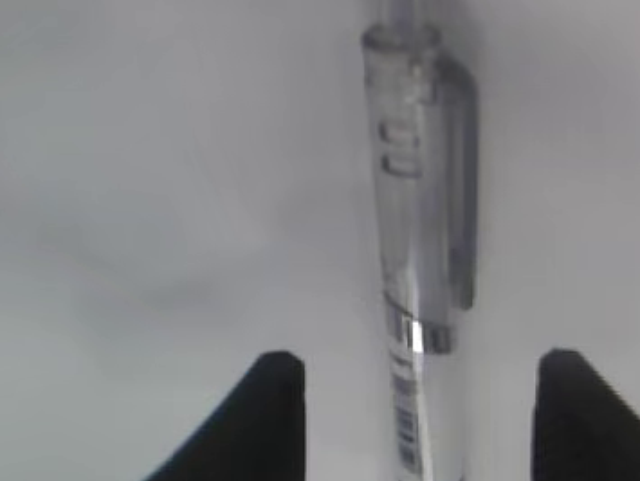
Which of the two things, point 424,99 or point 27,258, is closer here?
point 424,99

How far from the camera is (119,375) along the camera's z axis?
0.502 ft

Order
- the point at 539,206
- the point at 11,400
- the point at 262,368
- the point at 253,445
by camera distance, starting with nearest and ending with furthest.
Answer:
the point at 253,445 < the point at 262,368 < the point at 539,206 < the point at 11,400

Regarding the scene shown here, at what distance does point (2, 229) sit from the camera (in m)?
0.137

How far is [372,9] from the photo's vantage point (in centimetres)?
11.8

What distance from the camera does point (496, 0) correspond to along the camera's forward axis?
117 mm

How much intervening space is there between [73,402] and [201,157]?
0.052 metres

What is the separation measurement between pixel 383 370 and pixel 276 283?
2.6 cm

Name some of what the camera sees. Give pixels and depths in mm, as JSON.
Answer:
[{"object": "pen", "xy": [422, 377], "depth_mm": 144}]

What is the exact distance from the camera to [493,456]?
165 millimetres

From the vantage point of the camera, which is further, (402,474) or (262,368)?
(402,474)

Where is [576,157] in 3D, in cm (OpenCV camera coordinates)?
(3.9, -1.2, 13.0)

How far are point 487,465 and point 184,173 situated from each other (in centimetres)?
8.1

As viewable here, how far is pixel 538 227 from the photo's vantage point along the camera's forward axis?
137 mm

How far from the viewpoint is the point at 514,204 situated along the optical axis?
0.443 feet

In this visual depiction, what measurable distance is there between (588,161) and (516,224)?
0.015 meters

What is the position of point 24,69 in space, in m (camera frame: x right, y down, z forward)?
(-0.039, -0.023, 0.123)

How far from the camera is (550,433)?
4.19 inches
